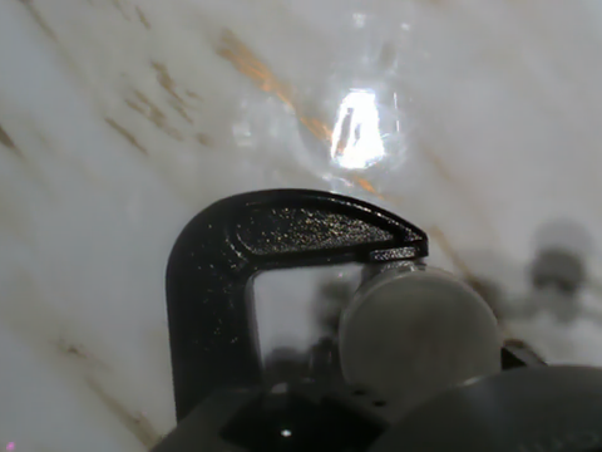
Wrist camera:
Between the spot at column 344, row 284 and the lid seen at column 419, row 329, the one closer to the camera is the lid seen at column 419, row 329.
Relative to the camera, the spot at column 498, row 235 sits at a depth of 301 mm.
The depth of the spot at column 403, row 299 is 220 mm.
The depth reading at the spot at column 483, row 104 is 299 mm.
